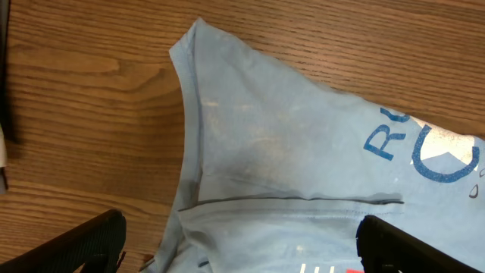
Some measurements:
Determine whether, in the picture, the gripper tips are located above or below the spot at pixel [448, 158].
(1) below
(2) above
(1) below
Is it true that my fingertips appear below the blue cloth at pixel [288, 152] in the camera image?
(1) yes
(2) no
(1) yes
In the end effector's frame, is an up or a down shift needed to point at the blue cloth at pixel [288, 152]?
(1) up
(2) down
(2) down
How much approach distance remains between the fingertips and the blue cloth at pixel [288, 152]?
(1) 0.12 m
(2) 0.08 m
(1) 0.12 m
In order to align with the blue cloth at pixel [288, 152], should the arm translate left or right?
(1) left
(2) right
(2) right
